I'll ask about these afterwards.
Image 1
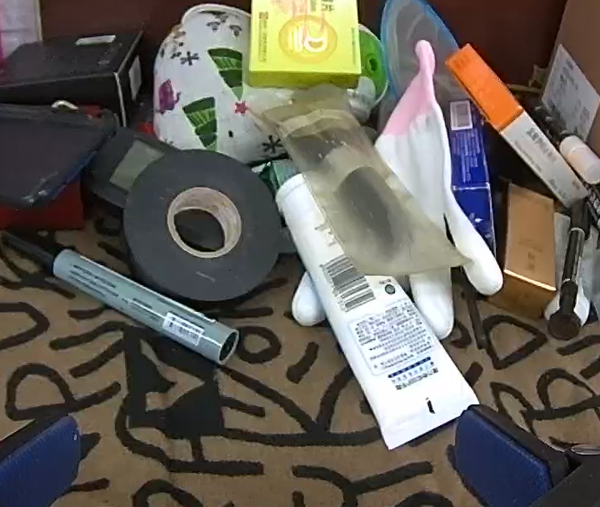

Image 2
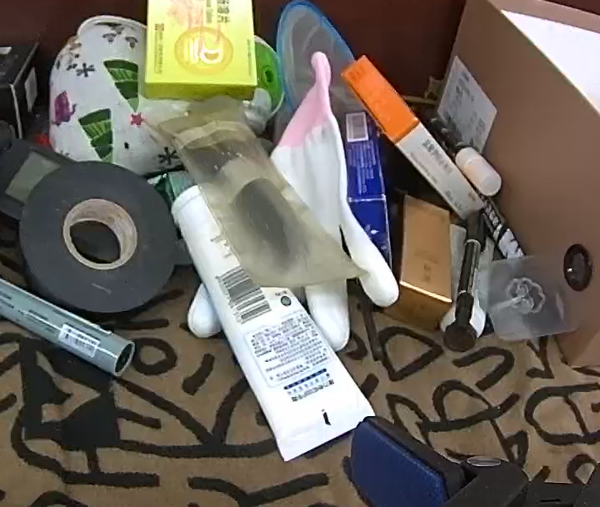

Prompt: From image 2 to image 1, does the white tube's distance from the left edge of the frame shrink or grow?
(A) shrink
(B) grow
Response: (B)

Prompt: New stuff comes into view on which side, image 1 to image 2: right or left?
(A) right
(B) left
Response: (A)

